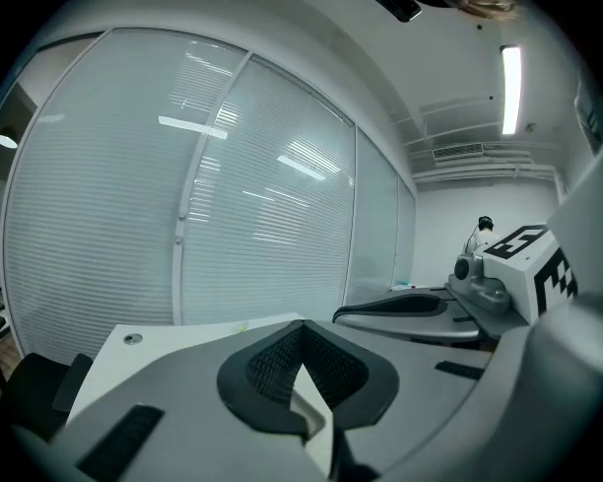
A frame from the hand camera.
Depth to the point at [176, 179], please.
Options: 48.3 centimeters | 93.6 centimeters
48.3 centimeters
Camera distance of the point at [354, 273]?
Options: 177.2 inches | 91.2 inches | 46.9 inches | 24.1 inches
46.9 inches
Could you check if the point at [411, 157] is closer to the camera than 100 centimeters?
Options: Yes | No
No
